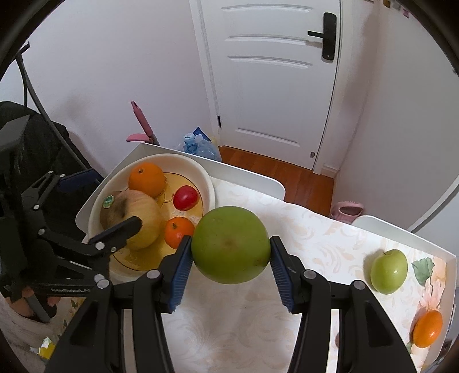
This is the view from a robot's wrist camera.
Width of the red fruit at column 187, row 196 please.
=> It measures about 1.2 in.
Kindly provide the distance between the orange at column 147, row 178 and the red fruit at column 187, row 196.
=> Looks like 2.5 in.
Camera distance of the orange at column 147, row 178?
=> Looks like 8.7 in.
